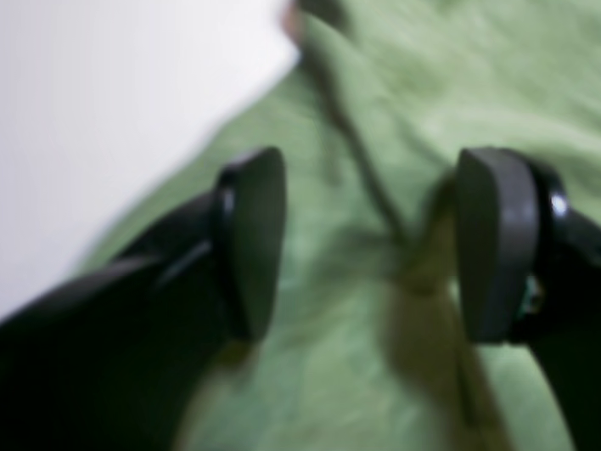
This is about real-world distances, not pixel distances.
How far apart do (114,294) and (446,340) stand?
9.6 centimetres

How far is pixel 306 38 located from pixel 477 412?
0.426ft

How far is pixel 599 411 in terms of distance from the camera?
0.07 meters

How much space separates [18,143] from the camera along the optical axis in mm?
158

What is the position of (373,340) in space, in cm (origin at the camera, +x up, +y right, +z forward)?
(-3.3, 2.2, 13.4)

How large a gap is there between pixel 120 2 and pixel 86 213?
7.2 cm

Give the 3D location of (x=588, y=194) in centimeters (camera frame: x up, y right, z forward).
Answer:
(1.0, 9.8, 14.4)

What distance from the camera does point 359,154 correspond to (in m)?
0.14

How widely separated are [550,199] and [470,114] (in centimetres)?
8.0

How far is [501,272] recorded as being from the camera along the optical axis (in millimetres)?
80

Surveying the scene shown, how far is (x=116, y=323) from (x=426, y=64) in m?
0.13

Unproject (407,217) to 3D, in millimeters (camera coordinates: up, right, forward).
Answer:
(2, 31, 131)

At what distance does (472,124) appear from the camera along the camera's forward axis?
146mm

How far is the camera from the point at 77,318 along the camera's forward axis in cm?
6.3

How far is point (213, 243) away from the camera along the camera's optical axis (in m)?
0.08

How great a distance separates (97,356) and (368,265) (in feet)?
0.28

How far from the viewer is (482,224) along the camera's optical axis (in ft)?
0.28

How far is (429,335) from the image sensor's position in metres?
0.13
